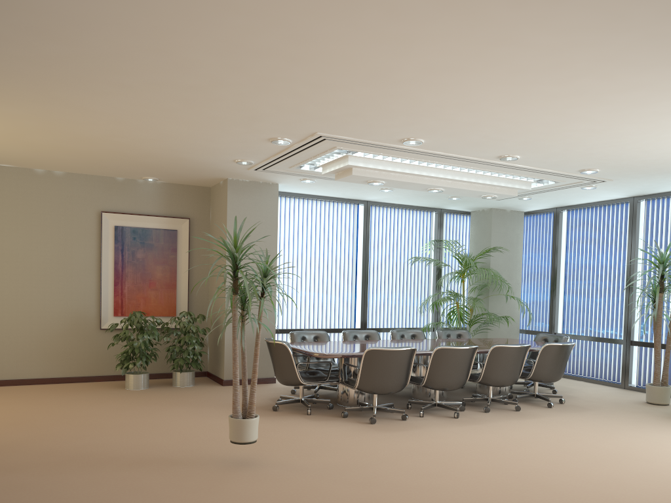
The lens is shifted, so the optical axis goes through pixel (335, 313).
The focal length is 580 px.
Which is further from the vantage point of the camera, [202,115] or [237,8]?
[202,115]

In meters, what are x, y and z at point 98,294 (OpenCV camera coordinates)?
(-3.50, -0.27, 8.54)

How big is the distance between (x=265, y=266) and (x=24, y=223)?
5.17 m

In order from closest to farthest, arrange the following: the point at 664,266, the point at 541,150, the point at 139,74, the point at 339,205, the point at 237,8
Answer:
the point at 237,8
the point at 139,74
the point at 541,150
the point at 664,266
the point at 339,205

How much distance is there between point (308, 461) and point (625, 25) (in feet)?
12.6

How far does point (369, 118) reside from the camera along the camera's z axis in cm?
527

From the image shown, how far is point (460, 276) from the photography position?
10.5m

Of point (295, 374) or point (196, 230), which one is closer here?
point (295, 374)

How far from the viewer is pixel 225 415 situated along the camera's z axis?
6590 millimetres

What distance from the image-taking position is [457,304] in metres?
9.64

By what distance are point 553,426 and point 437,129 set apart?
3503 millimetres

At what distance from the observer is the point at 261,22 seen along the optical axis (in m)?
3.41

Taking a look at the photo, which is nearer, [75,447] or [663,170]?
[75,447]

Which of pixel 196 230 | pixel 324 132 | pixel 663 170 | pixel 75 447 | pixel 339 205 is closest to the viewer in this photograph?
pixel 75 447

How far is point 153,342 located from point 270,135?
12.2 ft

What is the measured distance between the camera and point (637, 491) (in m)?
4.39

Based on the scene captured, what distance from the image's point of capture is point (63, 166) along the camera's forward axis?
7.87m

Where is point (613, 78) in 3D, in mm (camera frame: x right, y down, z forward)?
(1995, -1683, 4154)

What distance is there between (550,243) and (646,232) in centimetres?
191

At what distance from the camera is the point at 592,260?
32.5ft

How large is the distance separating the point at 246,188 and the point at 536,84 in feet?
16.7

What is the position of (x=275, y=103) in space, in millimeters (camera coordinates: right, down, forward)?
(-509, -1781, 4904)

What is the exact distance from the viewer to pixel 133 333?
8.34 m
